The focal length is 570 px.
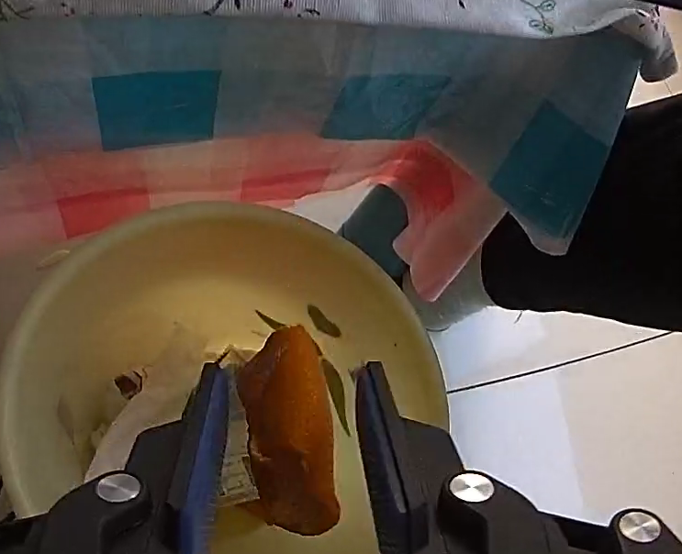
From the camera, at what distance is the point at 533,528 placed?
0.072 meters

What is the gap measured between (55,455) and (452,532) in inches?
10.78

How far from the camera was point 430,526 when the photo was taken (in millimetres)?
77

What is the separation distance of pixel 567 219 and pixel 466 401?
332 millimetres

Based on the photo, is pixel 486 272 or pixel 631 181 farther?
pixel 486 272

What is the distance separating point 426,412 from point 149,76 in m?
0.205

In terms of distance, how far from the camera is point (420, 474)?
0.291ft

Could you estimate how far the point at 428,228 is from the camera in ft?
1.247

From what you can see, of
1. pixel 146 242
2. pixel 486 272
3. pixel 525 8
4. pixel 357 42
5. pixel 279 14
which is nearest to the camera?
pixel 279 14

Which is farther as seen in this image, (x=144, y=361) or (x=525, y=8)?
(x=144, y=361)

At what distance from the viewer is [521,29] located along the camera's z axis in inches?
7.70

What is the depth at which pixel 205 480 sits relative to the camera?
0.085 metres

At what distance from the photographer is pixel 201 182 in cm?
32.2

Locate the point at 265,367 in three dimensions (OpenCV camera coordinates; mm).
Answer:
(-15, 19, 114)

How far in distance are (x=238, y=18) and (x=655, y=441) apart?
27.41 inches

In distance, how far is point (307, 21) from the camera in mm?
197

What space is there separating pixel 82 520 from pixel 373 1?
177 mm

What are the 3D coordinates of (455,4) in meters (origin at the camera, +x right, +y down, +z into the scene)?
(0.044, -0.099, 0.188)

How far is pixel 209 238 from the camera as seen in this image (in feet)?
1.022

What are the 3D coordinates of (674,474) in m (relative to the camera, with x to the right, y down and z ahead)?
(0.441, 0.263, 0.619)

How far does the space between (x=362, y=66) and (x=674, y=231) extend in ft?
0.636

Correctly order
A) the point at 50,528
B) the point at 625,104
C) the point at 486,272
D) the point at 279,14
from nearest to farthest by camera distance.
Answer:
the point at 50,528, the point at 279,14, the point at 625,104, the point at 486,272
